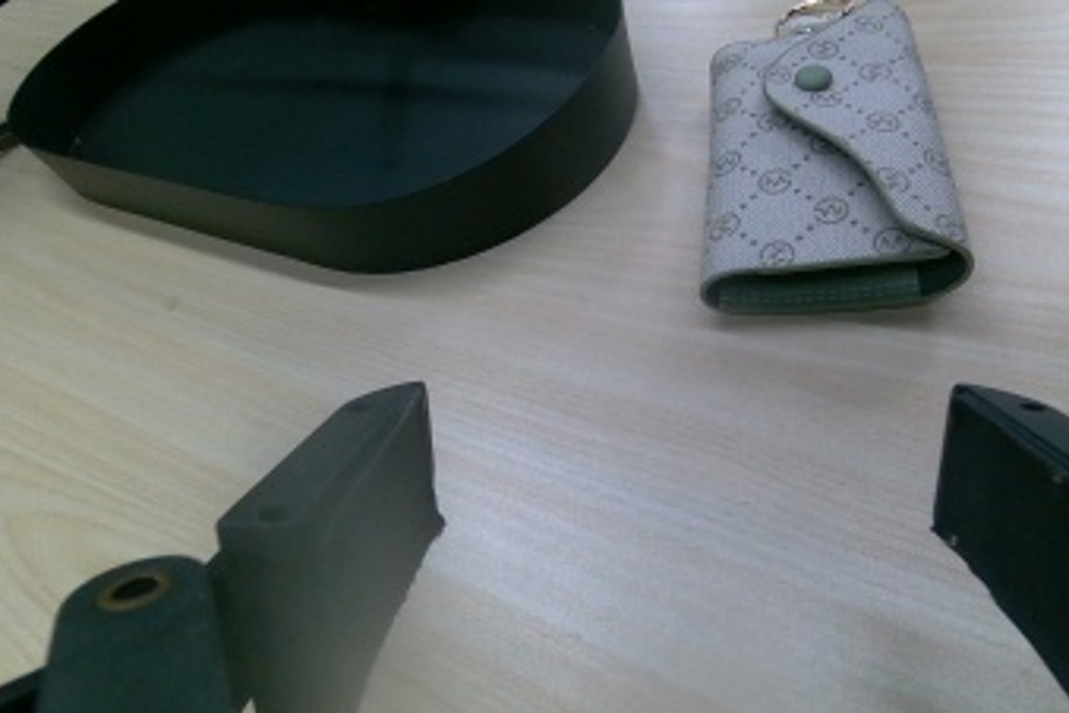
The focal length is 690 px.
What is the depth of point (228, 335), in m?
0.224
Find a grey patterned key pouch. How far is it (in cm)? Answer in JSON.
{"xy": [834, 231], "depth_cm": 16.8}
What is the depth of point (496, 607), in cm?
15.3
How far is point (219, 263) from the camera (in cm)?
24.8
